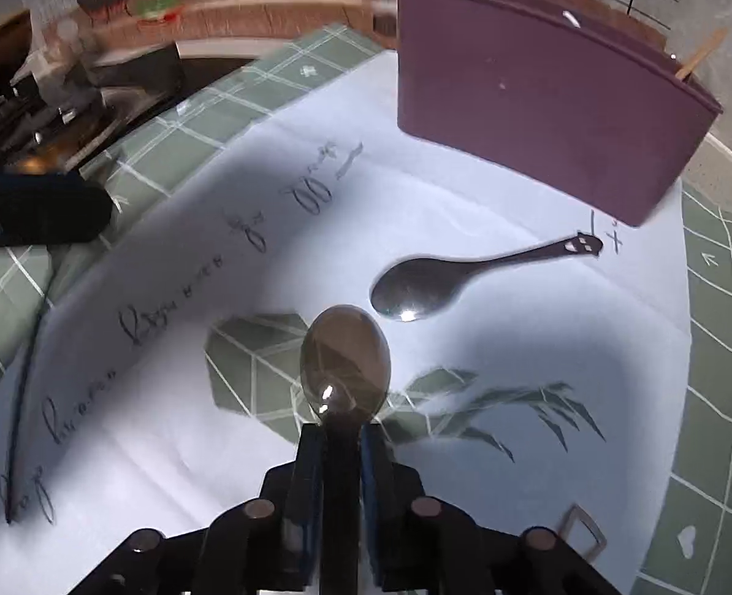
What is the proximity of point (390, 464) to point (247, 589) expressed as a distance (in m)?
0.051

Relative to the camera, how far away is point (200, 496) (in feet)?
0.363

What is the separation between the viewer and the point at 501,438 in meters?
0.127

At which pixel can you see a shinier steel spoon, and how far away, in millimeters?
(346,366), 139 millimeters

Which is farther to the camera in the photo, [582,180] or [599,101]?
[582,180]

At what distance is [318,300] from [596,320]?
0.131m

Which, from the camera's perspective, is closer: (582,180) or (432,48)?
(432,48)

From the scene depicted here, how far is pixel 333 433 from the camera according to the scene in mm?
119

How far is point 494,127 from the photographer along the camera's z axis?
19.9 centimetres

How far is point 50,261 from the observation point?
162mm

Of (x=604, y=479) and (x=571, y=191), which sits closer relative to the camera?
(x=604, y=479)

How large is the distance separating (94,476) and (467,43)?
0.268 m

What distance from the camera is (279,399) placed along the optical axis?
0.133m

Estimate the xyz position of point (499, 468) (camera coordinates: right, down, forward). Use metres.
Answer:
(0.049, 0.060, 0.120)

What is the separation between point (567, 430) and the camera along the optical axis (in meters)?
0.128

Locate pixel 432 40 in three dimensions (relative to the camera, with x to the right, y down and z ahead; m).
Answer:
(0.038, -0.142, 0.170)

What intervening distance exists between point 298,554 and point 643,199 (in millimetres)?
246

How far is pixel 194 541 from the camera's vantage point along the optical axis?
63mm
